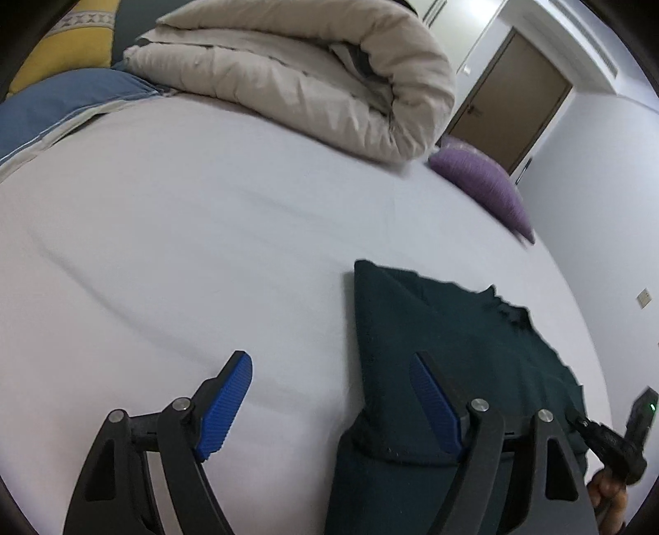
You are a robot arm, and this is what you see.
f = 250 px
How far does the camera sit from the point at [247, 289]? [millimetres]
Approximately 178 mm.
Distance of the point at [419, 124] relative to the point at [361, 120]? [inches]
They're about 4.3 in apart.
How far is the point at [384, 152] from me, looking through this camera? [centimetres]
It's roughly 42.4 cm from the lens.
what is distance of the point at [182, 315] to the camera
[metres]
I'd say 0.143 m.
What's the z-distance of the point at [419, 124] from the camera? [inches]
Looks like 14.6 in.
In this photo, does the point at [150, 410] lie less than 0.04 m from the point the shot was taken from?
no
